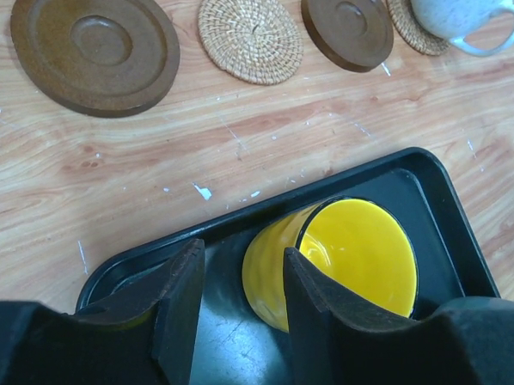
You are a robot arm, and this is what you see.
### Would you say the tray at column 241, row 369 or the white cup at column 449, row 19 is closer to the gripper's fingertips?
The tray.

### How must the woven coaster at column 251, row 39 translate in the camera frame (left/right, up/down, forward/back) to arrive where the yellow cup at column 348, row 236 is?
2.7 inches to the right, 6.6 inches down, 2.1 inches back.

